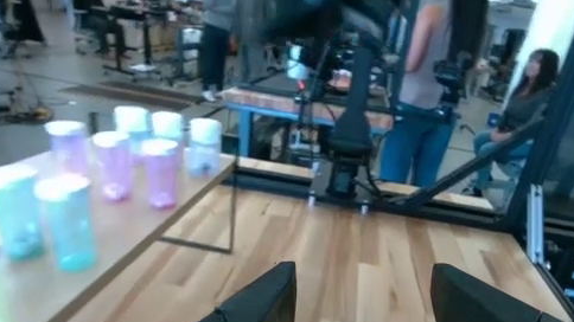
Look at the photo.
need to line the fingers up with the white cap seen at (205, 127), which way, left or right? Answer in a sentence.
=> To bring the tool in line with the white cap seen at (205, 127), nudge it left.
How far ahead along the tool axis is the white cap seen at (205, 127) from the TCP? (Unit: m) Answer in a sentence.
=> Counting only the direction the gripper points, the white cap seen at (205, 127) is ahead of the jaw tips by 0.354 metres.
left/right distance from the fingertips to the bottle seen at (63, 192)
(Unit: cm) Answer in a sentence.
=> The lateral shift required before the jaws line up with the bottle seen at (63, 192) is 18.4 centimetres left.
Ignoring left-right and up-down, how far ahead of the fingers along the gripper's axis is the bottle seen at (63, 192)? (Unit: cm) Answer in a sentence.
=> The remaining forward travel before the fingers are even with the bottle seen at (63, 192) is 13.5 centimetres.
